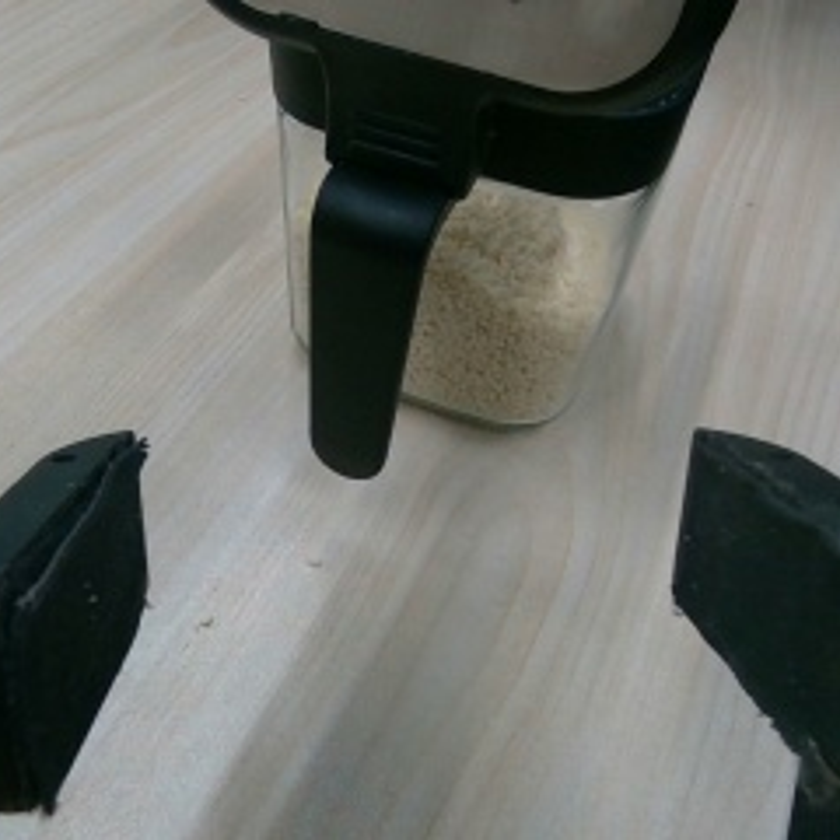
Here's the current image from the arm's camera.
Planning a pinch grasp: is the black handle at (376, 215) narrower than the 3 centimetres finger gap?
yes

